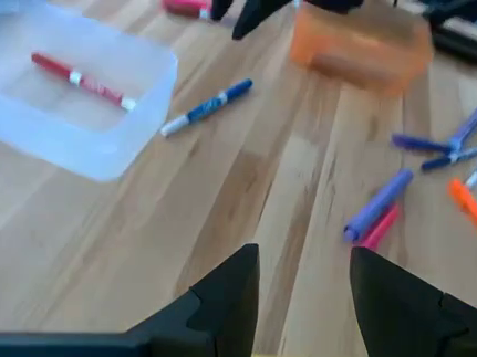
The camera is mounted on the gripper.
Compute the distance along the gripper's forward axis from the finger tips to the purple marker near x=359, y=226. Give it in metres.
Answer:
0.207 m
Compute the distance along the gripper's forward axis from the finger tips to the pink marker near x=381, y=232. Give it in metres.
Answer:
0.214 m
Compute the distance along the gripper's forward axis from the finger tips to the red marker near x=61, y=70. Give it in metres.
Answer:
0.287 m
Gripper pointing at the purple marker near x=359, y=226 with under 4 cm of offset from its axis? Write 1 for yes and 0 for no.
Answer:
0
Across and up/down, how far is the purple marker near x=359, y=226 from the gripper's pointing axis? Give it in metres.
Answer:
0.063 m right / 0.078 m down
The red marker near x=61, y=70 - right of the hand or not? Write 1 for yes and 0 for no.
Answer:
0
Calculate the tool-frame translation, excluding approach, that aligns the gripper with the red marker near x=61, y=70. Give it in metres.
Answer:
0.232 m left / 0.059 m up
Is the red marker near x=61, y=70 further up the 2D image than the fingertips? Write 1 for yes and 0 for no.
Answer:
1
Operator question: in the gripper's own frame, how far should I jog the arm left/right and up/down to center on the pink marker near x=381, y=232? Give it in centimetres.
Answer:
8.6 cm right / 8.8 cm down
